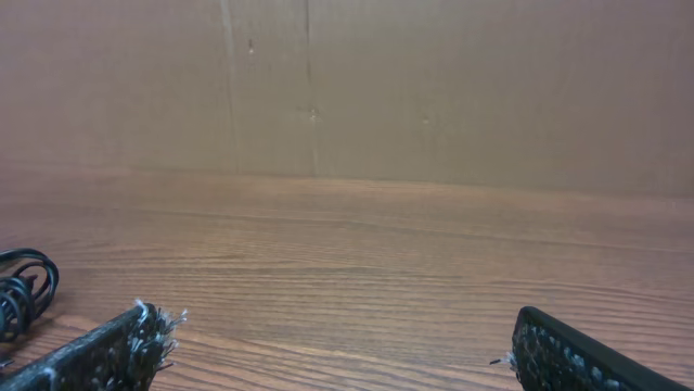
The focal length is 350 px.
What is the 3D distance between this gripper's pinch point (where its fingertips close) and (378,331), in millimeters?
247

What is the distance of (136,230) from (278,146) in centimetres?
26.7

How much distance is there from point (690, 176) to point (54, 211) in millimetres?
995

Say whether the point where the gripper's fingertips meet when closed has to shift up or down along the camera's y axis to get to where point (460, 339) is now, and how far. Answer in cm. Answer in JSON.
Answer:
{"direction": "down", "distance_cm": 9.5}

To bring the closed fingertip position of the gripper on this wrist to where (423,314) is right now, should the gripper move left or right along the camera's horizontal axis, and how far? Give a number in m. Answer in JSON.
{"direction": "right", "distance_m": 0.077}

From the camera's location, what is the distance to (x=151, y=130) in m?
0.670

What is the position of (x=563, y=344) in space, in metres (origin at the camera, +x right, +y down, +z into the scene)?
(0.046, 0.032, 0.074)

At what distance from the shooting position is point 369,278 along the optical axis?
1.277ft

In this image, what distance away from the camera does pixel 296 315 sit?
13.46 inches

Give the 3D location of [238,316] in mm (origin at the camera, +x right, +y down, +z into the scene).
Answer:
(-103, 120, 342)

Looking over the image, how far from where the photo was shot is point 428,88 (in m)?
0.558

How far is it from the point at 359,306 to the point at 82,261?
13.51 inches

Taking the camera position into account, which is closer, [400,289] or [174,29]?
[400,289]

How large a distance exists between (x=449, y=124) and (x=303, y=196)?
0.267m

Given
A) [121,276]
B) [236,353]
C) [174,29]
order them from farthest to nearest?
[174,29], [121,276], [236,353]

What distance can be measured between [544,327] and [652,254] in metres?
0.472

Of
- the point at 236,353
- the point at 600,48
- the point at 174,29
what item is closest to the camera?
the point at 236,353

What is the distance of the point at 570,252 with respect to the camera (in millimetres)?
425

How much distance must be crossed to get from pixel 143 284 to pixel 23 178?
506mm

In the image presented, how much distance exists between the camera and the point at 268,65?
0.585m

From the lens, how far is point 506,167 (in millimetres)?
588

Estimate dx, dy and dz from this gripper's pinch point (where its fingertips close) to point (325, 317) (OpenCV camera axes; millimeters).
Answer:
(-17, 84, 244)

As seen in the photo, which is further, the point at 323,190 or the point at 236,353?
the point at 323,190

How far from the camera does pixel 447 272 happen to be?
15.62 inches

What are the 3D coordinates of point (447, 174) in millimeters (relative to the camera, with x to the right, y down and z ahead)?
(179, -34, 610)

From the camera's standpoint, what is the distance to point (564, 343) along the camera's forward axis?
0.241 ft
